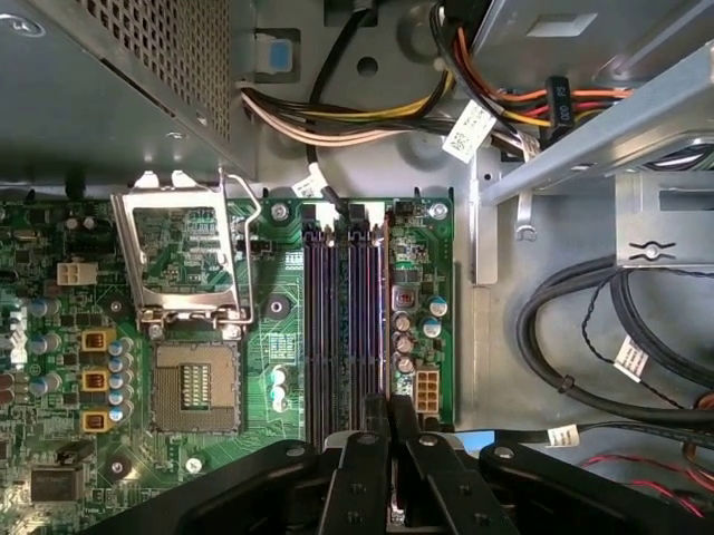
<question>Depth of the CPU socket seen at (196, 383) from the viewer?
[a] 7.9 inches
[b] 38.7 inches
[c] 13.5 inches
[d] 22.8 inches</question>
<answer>a</answer>
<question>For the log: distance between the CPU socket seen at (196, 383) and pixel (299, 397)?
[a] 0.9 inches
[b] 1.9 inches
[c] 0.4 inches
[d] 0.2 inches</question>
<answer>b</answer>
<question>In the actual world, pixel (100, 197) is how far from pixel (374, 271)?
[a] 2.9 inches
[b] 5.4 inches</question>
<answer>b</answer>
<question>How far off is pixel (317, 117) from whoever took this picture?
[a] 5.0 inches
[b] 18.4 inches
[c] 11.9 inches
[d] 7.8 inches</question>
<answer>d</answer>
